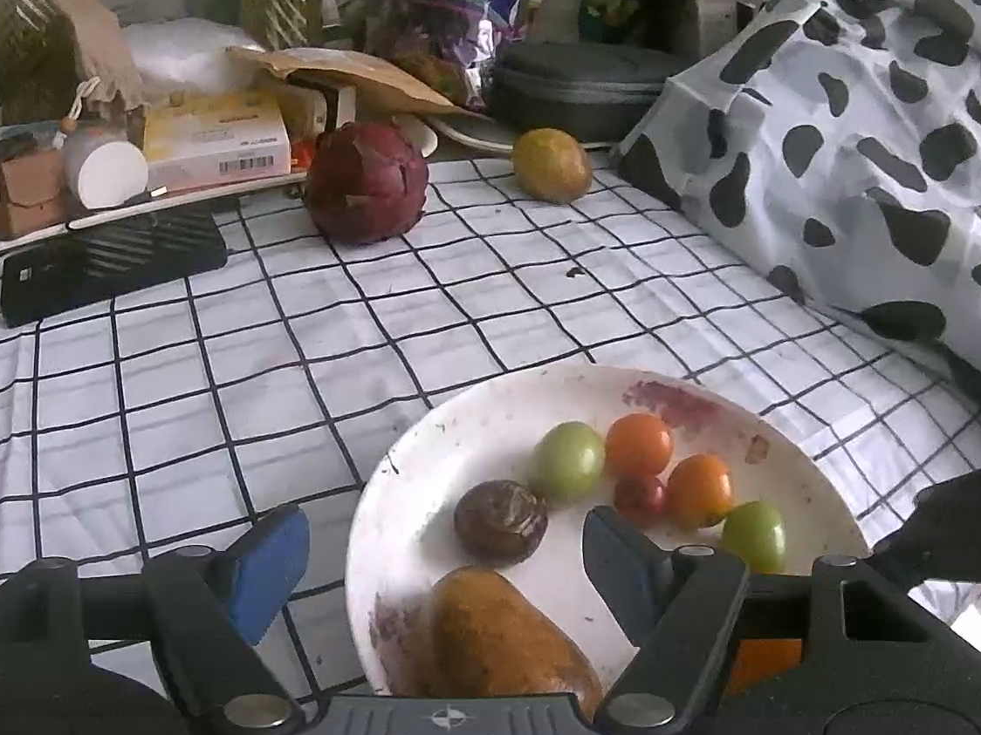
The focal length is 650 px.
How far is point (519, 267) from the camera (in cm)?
39.7
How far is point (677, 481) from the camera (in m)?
0.247
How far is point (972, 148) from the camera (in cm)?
42.5
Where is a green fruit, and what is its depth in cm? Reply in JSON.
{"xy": [565, 467], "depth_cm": 24.3}
